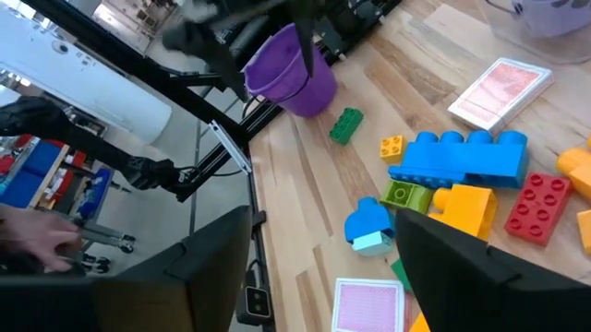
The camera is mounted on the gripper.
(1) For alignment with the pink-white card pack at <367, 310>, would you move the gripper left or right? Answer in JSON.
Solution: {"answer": "right"}
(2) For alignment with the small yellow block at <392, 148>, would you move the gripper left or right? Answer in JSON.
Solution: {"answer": "right"}
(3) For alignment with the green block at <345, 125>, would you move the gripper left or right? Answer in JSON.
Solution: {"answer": "right"}
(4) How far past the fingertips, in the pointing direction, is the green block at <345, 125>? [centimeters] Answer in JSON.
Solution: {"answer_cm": 42}
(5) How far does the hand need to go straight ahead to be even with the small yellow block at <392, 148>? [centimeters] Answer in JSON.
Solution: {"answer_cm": 31}
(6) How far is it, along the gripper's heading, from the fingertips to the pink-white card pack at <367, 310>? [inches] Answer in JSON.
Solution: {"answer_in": 7}
